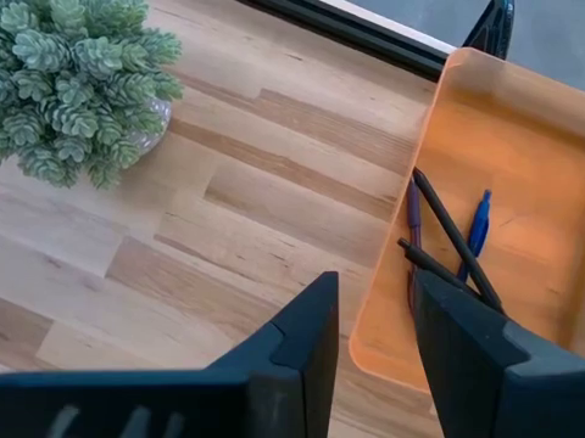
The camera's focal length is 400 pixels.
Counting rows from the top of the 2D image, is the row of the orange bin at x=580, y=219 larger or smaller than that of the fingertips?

The row number is smaller for the orange bin at x=580, y=219.

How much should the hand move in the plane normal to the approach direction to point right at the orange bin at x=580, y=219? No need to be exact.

Go 21 cm to the right and 7 cm down.

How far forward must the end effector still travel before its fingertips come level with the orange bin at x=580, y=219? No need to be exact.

Estimated 24 cm.

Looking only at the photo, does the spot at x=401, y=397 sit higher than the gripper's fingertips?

No.

